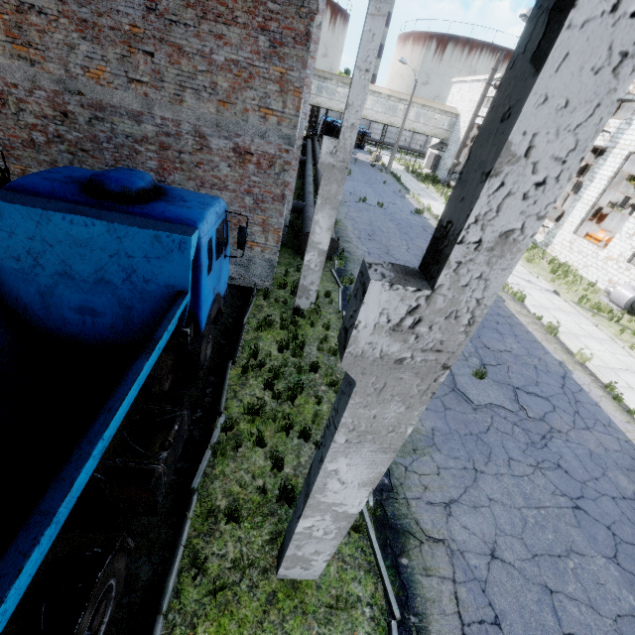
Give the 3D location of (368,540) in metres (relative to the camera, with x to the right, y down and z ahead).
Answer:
(0.83, 3.64, 5.19)

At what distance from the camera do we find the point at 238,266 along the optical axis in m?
10.2

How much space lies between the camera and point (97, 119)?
25.7 feet

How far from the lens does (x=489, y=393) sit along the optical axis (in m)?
8.80

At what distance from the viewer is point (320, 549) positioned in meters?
3.97

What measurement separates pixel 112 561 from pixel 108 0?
10037 millimetres

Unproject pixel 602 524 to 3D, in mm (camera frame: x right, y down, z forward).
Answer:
(5703, 4136, 6348)

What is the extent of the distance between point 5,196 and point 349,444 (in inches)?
202

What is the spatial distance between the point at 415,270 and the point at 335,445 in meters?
1.61

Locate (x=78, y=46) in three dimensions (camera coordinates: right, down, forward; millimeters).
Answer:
(-5284, -6010, 7031)

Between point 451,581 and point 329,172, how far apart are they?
8511mm

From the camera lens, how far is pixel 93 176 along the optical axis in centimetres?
467

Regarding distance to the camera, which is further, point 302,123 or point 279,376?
point 302,123

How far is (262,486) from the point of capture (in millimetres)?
5508

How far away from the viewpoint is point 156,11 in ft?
22.1

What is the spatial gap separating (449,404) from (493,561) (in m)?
3.42

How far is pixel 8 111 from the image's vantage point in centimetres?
770

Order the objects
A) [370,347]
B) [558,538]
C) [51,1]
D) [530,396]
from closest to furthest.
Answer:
[370,347], [558,538], [51,1], [530,396]

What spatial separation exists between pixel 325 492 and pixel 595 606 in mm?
5650

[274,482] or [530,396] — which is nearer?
[274,482]

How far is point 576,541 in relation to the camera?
595 cm

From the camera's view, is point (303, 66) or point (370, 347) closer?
point (370, 347)

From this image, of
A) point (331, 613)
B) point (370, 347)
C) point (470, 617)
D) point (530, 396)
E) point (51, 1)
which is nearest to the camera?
point (370, 347)
